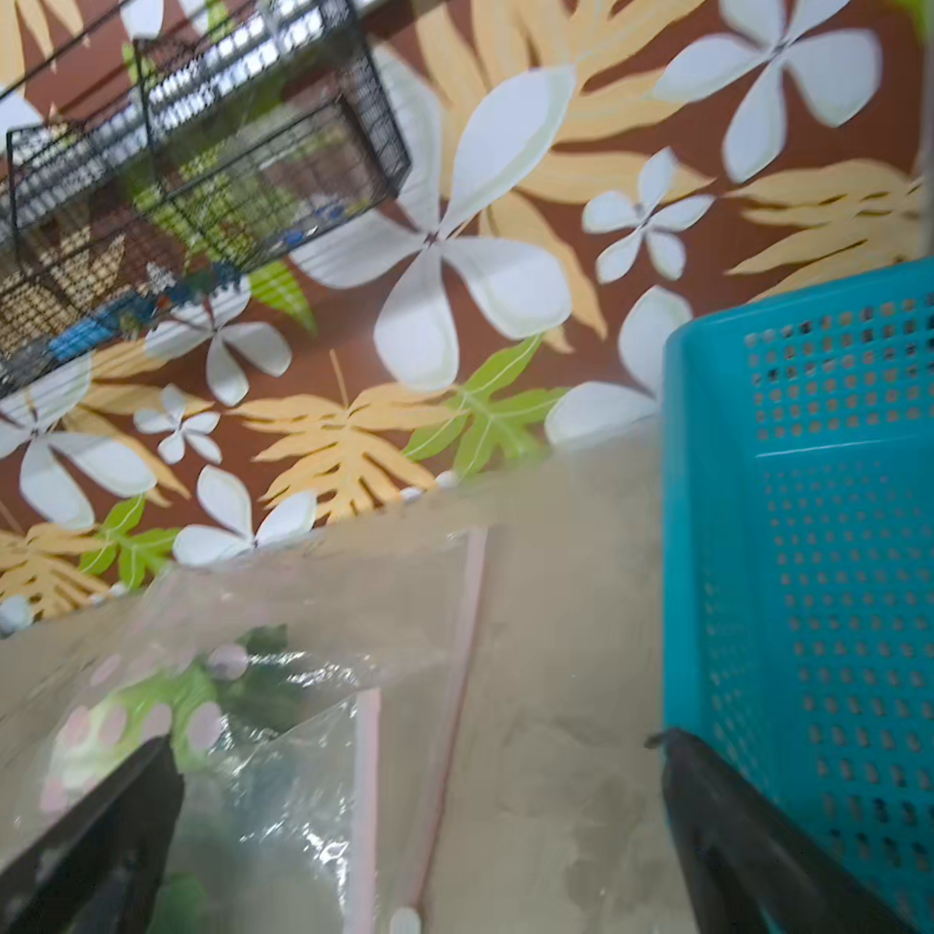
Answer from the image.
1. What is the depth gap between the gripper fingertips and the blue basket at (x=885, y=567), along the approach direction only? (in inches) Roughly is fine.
7 inches
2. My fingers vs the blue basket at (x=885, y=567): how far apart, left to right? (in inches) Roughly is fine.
10 inches right
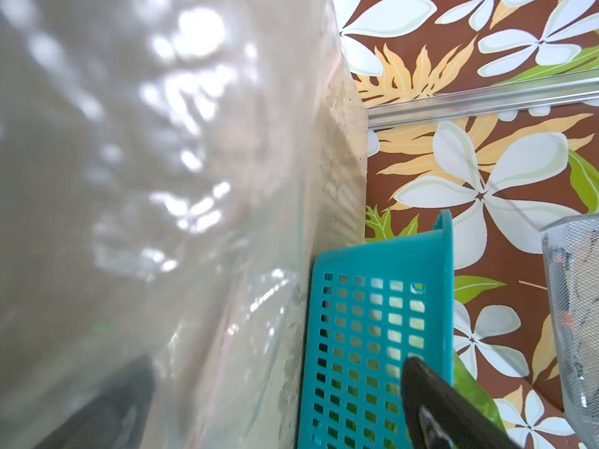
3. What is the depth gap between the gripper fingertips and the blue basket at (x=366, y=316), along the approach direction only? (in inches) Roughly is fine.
3 inches
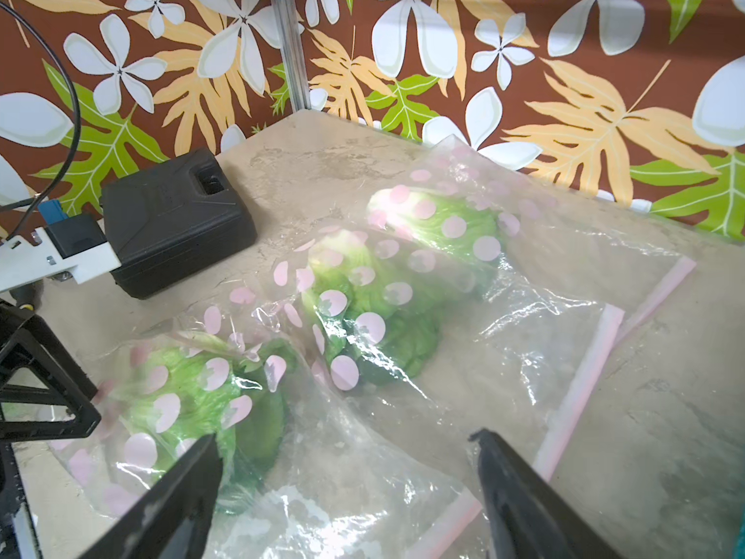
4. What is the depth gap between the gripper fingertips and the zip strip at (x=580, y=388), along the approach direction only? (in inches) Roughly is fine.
7 inches
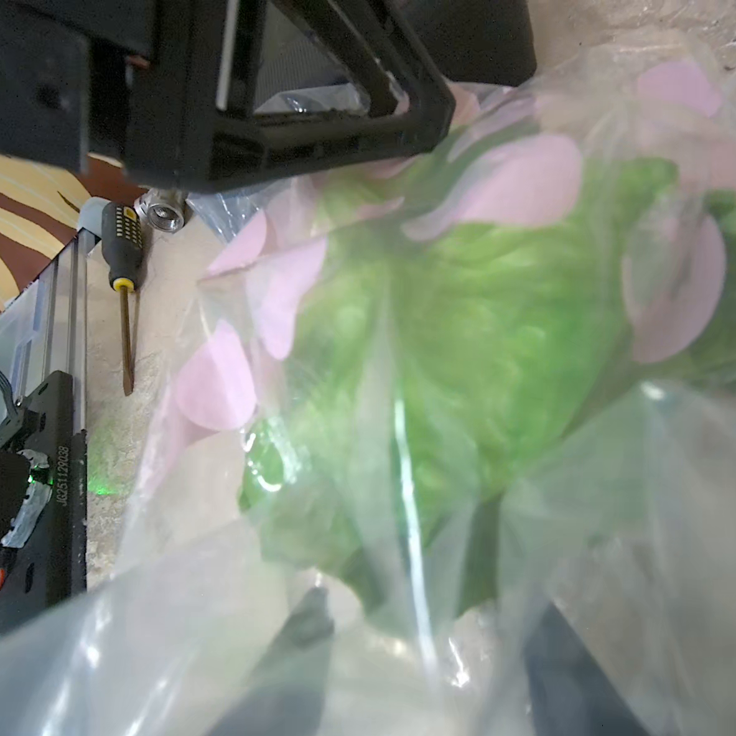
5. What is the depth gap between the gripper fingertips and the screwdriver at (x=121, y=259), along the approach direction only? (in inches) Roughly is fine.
11 inches
